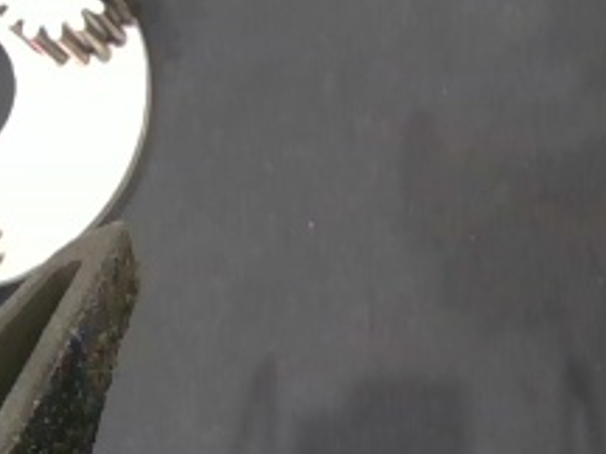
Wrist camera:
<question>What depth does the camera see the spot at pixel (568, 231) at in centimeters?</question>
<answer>30.4 cm.</answer>
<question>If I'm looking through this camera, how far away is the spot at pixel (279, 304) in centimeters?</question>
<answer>31.2 cm.</answer>
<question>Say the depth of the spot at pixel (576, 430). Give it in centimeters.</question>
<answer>29.4 cm.</answer>
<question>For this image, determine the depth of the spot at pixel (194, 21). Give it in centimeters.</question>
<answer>33.1 cm.</answer>
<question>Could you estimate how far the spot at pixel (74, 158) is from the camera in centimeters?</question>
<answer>32.2 cm.</answer>
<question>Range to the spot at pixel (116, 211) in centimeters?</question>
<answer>32.4 cm.</answer>
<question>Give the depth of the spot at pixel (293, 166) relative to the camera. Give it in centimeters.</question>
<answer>31.9 cm.</answer>
